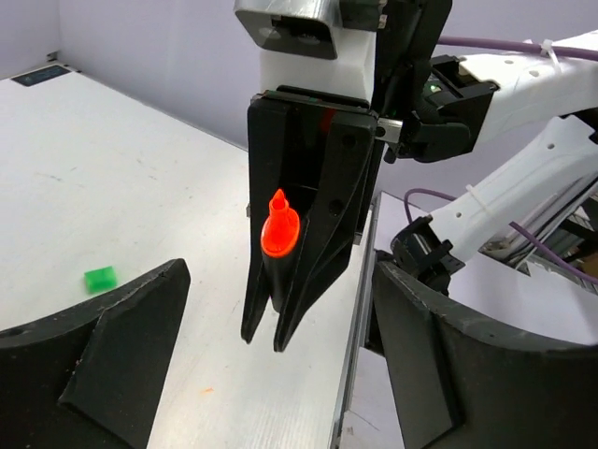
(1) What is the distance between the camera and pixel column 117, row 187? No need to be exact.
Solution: about 55 cm
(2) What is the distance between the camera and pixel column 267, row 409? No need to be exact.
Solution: about 40 cm
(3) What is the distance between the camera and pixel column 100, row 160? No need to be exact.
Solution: about 58 cm
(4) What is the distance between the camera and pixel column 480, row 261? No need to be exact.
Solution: about 74 cm
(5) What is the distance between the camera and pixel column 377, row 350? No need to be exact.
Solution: about 49 cm
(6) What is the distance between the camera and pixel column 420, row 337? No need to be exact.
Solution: about 10 cm
